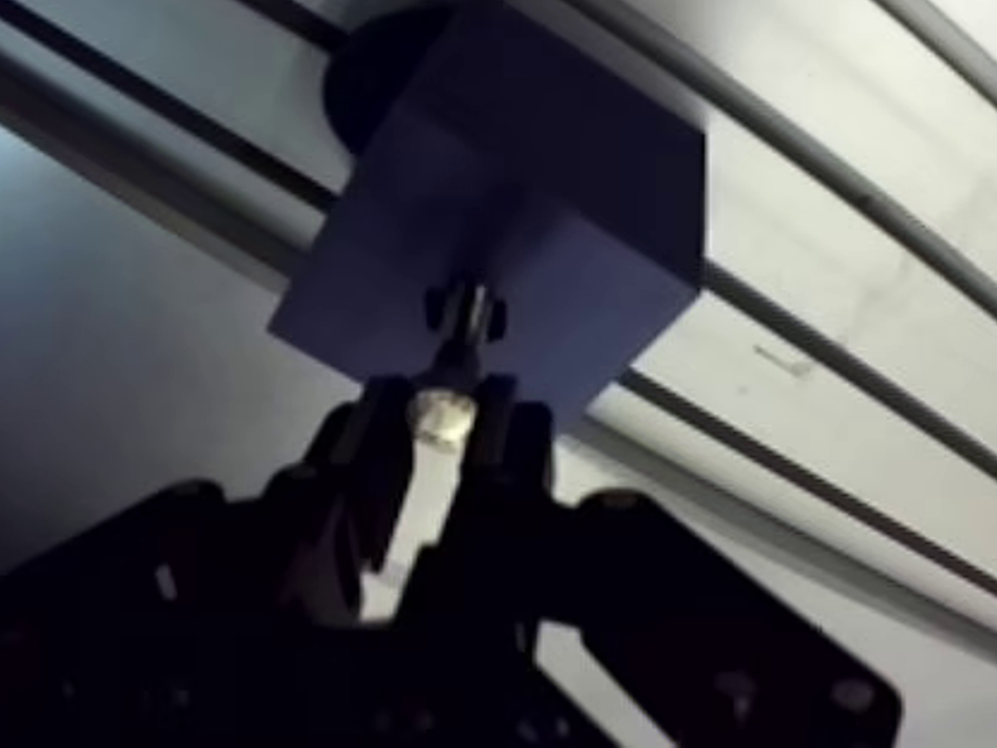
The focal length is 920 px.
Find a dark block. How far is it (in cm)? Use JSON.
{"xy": [526, 185], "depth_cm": 18.0}
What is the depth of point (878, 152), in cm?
24.2
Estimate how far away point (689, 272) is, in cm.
19.4
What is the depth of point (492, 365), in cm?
20.9
